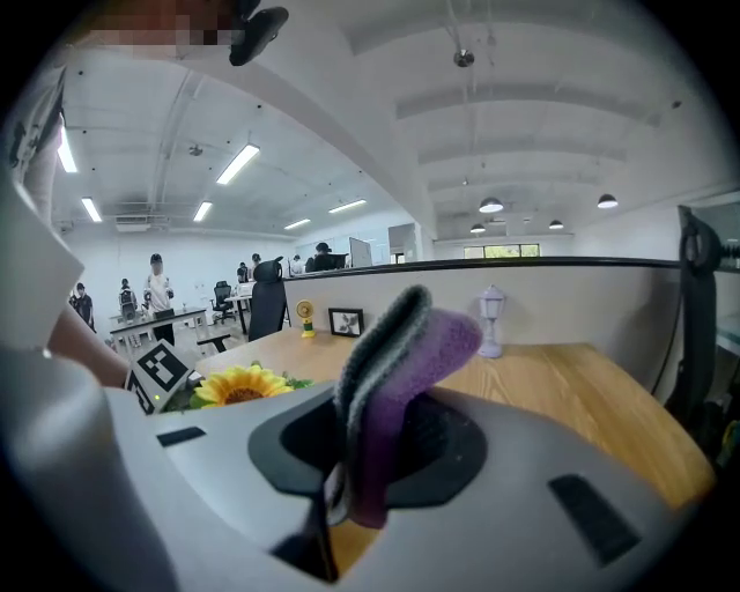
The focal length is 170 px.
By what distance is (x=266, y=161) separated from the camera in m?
2.71

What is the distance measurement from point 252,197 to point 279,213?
1308mm

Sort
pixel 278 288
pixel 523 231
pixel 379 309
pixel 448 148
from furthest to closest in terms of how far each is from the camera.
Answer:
1. pixel 523 231
2. pixel 448 148
3. pixel 278 288
4. pixel 379 309

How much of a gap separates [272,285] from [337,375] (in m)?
0.90

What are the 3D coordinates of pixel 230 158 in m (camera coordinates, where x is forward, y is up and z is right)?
(2.282, 2.536, -2.670)

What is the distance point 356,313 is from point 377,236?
487.7 cm

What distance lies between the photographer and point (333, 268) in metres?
1.47

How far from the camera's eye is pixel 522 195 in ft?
12.47

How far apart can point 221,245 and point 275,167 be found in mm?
2942

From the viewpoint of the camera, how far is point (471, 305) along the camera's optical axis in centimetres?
47.9

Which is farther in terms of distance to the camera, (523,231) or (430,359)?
(523,231)

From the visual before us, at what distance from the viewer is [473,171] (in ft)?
11.01

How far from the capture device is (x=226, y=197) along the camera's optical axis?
341.4cm

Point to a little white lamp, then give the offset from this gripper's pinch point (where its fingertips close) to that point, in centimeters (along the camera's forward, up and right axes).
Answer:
(494, 318), offset (29.2, -1.7, 33.1)

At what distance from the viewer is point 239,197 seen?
362.4 centimetres

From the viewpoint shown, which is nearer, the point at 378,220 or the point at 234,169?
the point at 234,169

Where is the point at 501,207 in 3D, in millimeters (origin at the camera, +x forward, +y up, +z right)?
(2878, 1733, 2681)

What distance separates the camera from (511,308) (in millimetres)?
425
